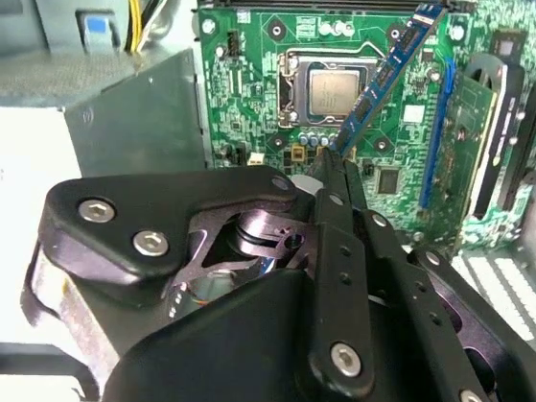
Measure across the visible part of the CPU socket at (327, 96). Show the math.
Real span ≈ 4.8 cm
Opposite edges: (327, 53), (327, 126)
Span in pixels = 126 - 53 = 73 px
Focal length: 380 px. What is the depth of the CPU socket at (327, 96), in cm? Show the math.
Distance from the camera = focal length · real span / span in pixels = 380 · 4.8 / 73 = 25.0 cm
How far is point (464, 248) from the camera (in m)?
0.318
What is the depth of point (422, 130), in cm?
27.0
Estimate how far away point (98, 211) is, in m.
0.075
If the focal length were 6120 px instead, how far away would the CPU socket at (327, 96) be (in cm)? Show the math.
Distance from the camera = focal length · real span / span in pixels = 6120 · 4.8 / 73 = 402.4 cm
